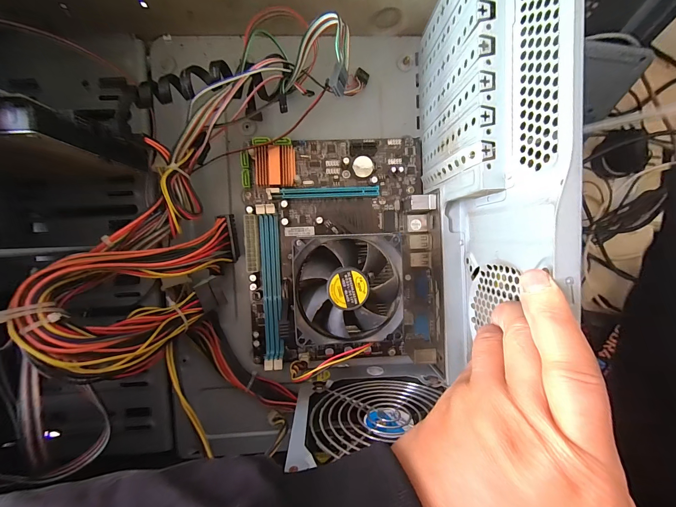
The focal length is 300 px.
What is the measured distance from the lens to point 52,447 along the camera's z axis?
0.286m

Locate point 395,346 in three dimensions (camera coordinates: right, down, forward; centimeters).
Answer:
(5.7, 9.1, 29.3)

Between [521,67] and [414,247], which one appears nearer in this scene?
[521,67]

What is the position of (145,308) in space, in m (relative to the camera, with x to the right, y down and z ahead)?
(-0.139, 0.040, 0.214)

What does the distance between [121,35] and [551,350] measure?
1.258 feet

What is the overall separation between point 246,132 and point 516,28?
8.66 inches

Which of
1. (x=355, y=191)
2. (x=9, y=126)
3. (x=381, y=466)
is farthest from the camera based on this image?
(x=355, y=191)

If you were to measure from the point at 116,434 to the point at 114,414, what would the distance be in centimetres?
2.0

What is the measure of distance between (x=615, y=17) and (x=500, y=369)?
0.424m

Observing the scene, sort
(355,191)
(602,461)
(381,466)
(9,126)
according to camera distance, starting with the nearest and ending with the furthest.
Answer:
(602,461), (381,466), (9,126), (355,191)

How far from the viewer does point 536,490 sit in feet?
0.344

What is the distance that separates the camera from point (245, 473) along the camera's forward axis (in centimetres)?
11.8

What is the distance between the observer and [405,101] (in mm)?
288

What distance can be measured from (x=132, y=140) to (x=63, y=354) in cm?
15.0

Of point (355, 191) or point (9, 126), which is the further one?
point (355, 191)

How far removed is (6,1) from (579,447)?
0.434 m

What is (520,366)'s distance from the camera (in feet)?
0.425

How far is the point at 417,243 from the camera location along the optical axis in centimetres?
27.4

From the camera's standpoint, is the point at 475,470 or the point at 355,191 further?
the point at 355,191

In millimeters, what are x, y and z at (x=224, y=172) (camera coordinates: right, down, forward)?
(-108, -77, 282)

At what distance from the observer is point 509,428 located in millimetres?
117

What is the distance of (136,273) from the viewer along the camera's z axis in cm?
20.3

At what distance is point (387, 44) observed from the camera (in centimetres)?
28.2
